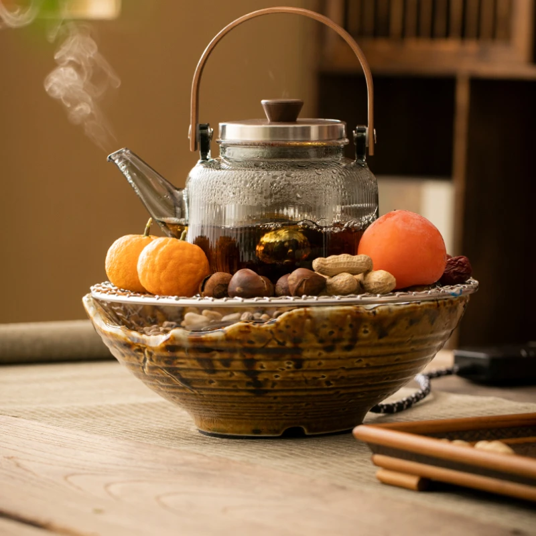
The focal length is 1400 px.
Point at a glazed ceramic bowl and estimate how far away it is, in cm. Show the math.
Position in the image: (277, 352)
Edge pixels: (116, 355), (443, 344)
Size in pixels = sqrt((443 - 116)^2 + (355 - 344)^2) = 327 px
Physical size: about 21.6 cm
Distance = focal length * physical size / size in pixels = 1400 * 21.6 / 327 = 92.5 cm
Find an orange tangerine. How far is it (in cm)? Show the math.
Position in the image: (127, 260)
Edge pixels: (118, 287), (149, 218)
Size in pixels = sqrt((149 - 118)^2 + (287 - 218)^2) = 76 px
Physical size: about 5.3 cm
Distance = focal length * physical size / size in pixels = 1400 * 5.3 / 76 = 97.6 cm
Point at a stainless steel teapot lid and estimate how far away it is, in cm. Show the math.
Position in the image: (283, 128)
Edge pixels: (220, 128), (346, 128)
Size in pixels = 346 - 220 = 126 px
Physical size: about 8.9 cm
Distance = focal length * physical size / size in pixels = 1400 * 8.9 / 126 = 98.9 cm
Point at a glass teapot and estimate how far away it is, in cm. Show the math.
Position in the image: (267, 182)
Edge pixels: (149, 210), (372, 152)
Size in pixels = sqrt((372 - 149)^2 + (210 - 152)^2) = 230 px
Physical size: about 16.1 cm
Distance = focal length * physical size / size in pixels = 1400 * 16.1 / 230 = 98.0 cm
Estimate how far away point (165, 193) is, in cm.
105.0
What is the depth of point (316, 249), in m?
0.965
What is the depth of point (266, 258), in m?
0.957
